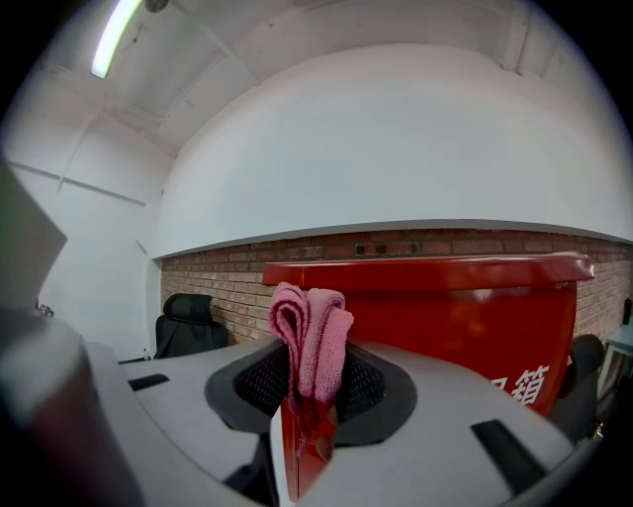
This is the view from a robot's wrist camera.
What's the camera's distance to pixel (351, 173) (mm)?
In camera coordinates, pixel (351, 173) has a depth of 442mm.
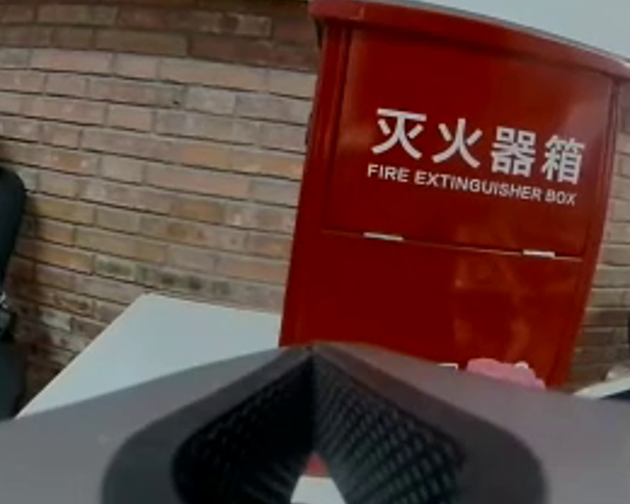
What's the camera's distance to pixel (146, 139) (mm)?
In camera coordinates, pixel (146, 139) has a depth of 736mm.
